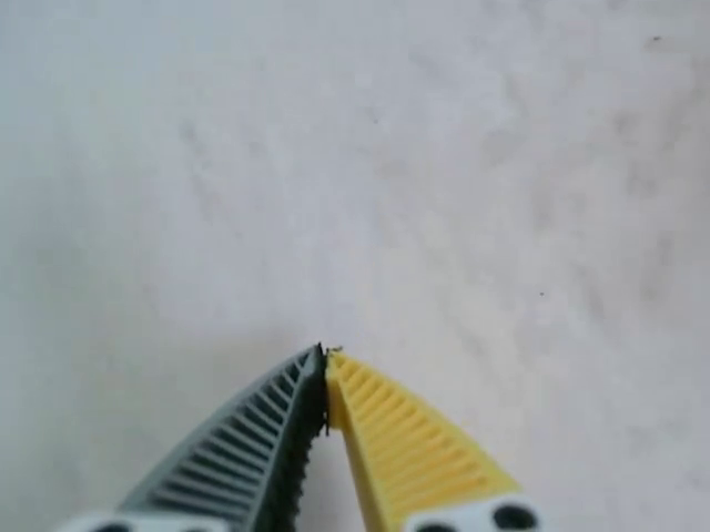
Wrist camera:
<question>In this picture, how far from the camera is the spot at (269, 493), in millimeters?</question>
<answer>approx. 83 millimeters</answer>
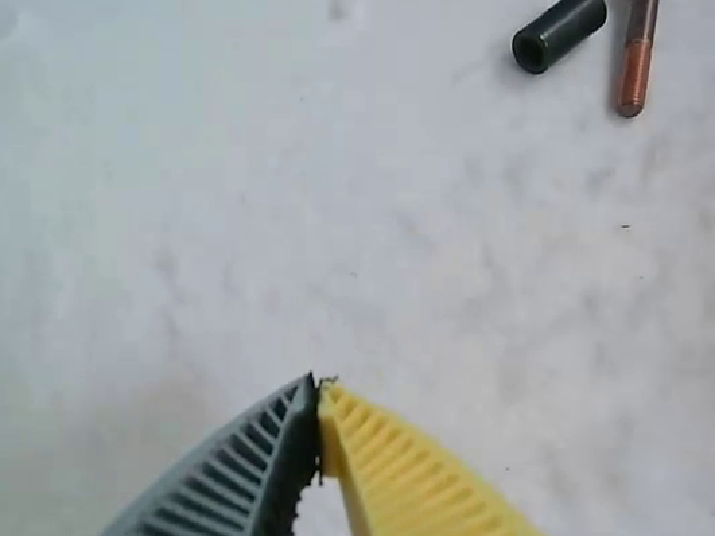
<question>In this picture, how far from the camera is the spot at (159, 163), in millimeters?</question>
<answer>approx. 220 millimeters</answer>
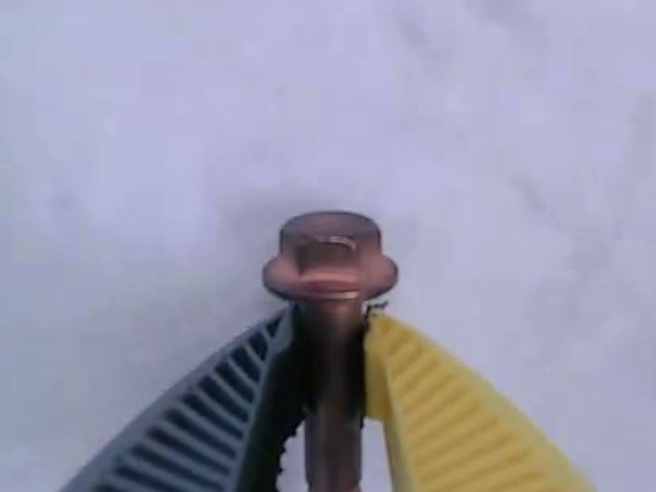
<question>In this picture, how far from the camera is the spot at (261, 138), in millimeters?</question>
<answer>approx. 125 millimeters</answer>
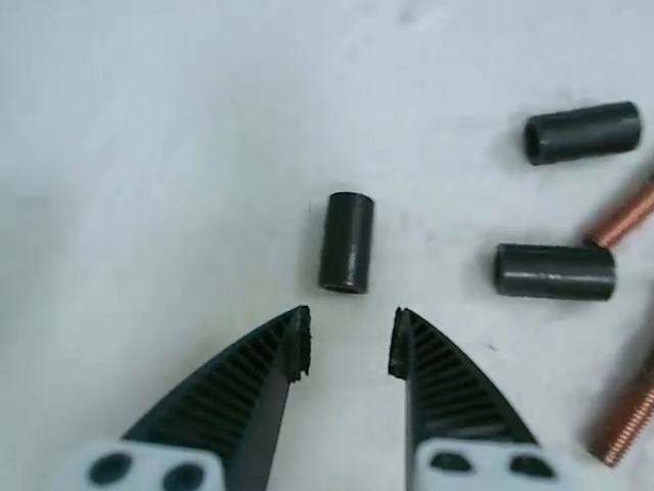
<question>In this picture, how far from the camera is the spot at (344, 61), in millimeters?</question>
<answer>approx. 190 millimeters</answer>
